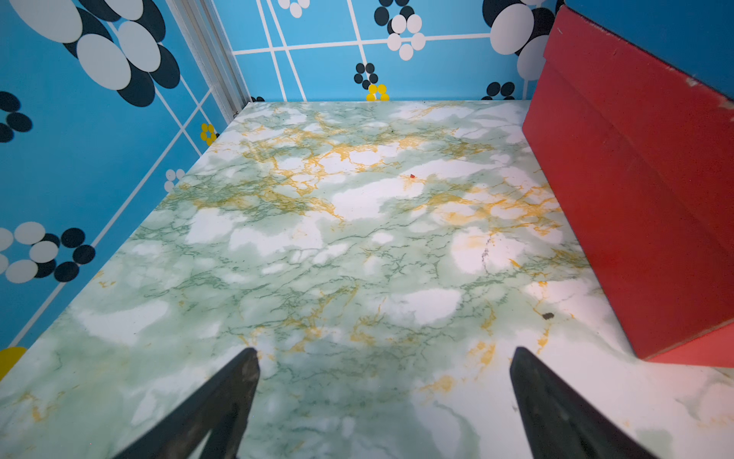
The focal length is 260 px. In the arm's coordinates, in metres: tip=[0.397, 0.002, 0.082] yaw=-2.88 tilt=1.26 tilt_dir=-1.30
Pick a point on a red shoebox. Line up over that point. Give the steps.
Red shoebox: pixel (628, 129)
Where the gripper would land: (384, 405)
Gap right in the picture: about 0.158 m
Gap up in the picture: about 0.119 m
Picture right, in the arm's axes = (cos(yaw), sin(yaw)) = (cos(-2.88), sin(-2.88)) = (-0.966, -0.259)
Picture up, in the arm's axes = (-sin(yaw), cos(yaw)) = (0.259, -0.966)
Move = gap right * picture right + gap up * picture up = 0.158 * (-0.966, -0.259) + 0.119 * (0.259, -0.966) = (-0.122, -0.156) m
New position = tip + move = (0.397, 0.002) + (-0.122, -0.156) = (0.275, -0.154) m
Length of the move = sqrt((-0.122)^2 + (-0.156)^2) = 0.198 m
Lined up to begin with (within 0.02 m)? 0.198 >= 0.02, so no
